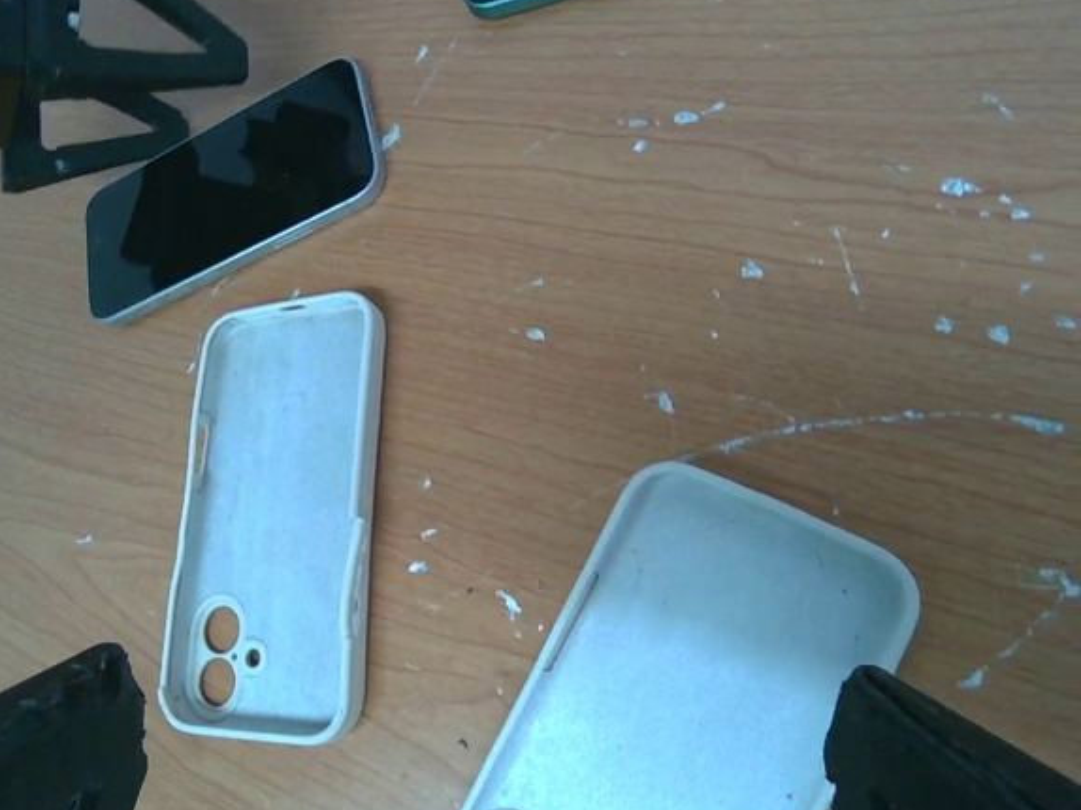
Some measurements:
- To be centred horizontally in the shot, must the phone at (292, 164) move to the right or to the left?
- right
- Down or up in the picture: which way must the white case at (287, 396) go to end up at the phone?
- up
- which way must the white case at (287, 396) travel sideways to end up centred in the photo?
- right
